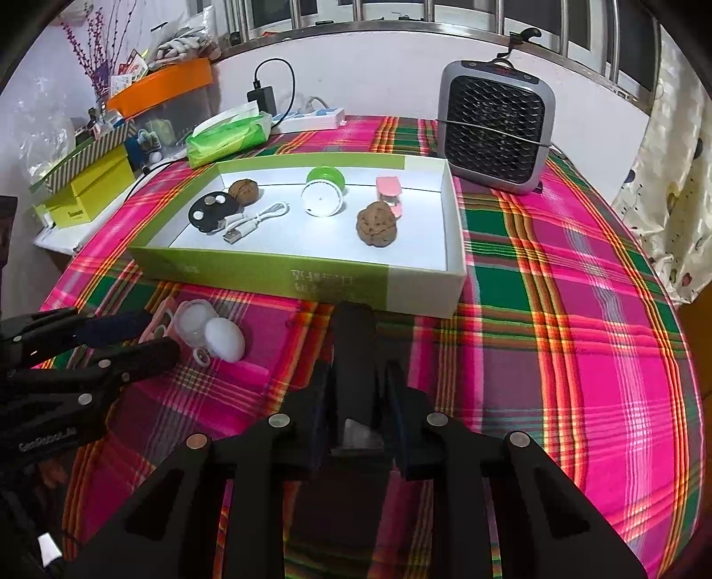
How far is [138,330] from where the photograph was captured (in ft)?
0.46

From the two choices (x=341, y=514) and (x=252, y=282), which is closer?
(x=341, y=514)

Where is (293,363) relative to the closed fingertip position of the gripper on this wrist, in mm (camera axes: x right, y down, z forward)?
(-32, -3, 7)

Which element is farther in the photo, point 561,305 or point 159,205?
point 159,205

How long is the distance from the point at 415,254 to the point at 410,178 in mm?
93

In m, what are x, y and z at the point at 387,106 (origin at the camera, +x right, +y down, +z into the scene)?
(0.069, -0.395, 0.461)

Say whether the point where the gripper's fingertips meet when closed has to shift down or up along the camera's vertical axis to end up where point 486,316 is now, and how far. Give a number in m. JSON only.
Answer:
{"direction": "up", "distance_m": 0.026}

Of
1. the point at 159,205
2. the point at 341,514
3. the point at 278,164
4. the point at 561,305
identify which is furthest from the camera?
the point at 159,205

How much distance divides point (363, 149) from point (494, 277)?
0.25 m

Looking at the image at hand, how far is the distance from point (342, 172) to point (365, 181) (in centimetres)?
2.3

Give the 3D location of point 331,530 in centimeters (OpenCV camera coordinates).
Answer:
(-0.9, 9.6, 8.3)

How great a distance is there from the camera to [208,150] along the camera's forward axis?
0.33 metres

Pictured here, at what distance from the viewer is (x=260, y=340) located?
0.15 meters

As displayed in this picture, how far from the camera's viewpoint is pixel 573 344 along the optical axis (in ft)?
0.42

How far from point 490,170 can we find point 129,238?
0.40 meters

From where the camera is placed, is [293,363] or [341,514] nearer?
[341,514]

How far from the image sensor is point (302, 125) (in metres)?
0.40

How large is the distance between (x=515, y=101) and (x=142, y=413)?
0.36 m

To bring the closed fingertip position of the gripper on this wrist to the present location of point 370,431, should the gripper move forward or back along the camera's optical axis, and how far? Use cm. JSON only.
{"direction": "back", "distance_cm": 3.9}

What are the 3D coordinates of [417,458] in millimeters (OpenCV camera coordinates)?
(17, 44, 64)

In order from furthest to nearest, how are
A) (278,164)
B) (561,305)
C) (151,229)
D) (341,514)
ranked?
(278,164) → (151,229) → (561,305) → (341,514)

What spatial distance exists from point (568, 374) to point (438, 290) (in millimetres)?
95

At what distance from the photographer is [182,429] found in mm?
111

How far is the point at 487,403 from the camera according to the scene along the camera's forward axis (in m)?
0.12

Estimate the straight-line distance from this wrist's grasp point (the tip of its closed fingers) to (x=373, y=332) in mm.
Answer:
25

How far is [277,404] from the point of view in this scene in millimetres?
122

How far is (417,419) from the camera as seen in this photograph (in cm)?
7.8
